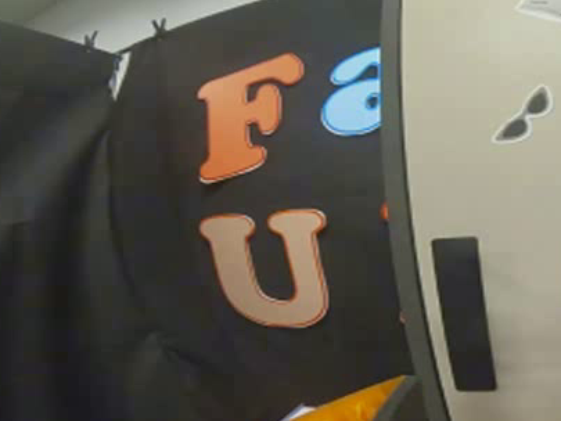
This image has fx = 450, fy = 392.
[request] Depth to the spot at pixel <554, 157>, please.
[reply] 271 millimetres
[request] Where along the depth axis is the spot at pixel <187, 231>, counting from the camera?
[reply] 1066 millimetres
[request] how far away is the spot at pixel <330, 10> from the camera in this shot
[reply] 982 millimetres
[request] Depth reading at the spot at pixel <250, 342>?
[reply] 968 millimetres
